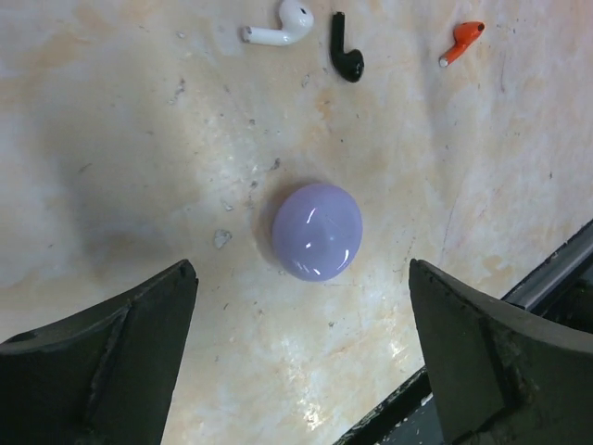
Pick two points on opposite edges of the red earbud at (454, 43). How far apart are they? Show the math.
Actual size ≈ 3.1 cm
Edge pixels: (439, 61), (476, 21)
Size in the image = sqrt((476 - 439)^2 + (61 - 21)^2) = 54 px
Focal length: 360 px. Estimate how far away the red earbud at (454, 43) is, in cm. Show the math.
Depth = focal length * actual size / size in the image = 360 * 3.1 / 54 = 20.7 cm
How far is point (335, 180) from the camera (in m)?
0.196
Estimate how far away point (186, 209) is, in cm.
15.5
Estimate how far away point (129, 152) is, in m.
0.139
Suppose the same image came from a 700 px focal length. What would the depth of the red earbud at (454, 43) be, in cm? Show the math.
Depth = focal length * actual size / size in the image = 700 * 3.1 / 54 = 40.2 cm
